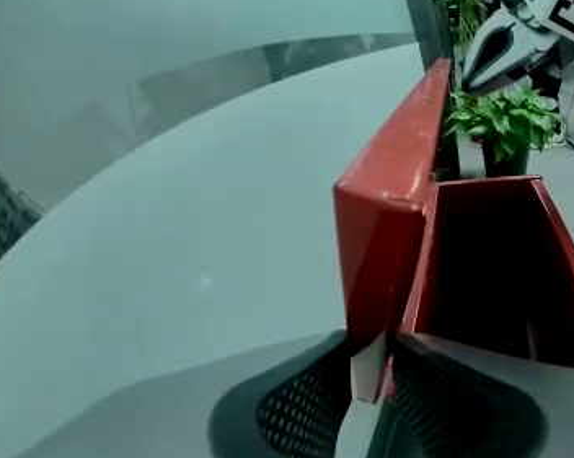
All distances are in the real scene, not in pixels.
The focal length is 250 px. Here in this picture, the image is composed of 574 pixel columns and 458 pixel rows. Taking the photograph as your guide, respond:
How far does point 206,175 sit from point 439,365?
23.4 cm

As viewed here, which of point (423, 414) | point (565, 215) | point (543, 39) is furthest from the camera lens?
point (565, 215)

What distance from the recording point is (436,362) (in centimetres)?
6.4

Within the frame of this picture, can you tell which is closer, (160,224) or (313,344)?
(313,344)

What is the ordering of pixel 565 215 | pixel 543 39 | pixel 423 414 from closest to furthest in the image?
pixel 423 414, pixel 543 39, pixel 565 215

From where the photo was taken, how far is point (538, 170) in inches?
35.23

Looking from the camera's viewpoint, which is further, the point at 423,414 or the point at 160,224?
the point at 160,224

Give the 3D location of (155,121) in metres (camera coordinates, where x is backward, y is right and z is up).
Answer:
(-0.205, -0.117, 0.089)

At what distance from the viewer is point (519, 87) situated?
642 millimetres

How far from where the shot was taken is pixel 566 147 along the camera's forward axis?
0.87 meters

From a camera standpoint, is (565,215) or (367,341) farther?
(565,215)

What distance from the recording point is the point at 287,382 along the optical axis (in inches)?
2.70

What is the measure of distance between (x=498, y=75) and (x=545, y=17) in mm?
89

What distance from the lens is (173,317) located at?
0.21 m

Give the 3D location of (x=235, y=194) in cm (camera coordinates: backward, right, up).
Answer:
(-26.2, -5.3, 3.5)

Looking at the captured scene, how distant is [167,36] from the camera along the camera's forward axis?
0.20m

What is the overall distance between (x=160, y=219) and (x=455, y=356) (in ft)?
0.72

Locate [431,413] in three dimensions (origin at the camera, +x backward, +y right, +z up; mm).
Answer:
(-67, 46, -69)

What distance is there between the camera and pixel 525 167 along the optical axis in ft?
2.59

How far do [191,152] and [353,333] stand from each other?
210 millimetres

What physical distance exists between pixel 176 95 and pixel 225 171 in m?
0.09

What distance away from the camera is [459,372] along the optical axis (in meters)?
0.06

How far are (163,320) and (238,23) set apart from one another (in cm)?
31.8
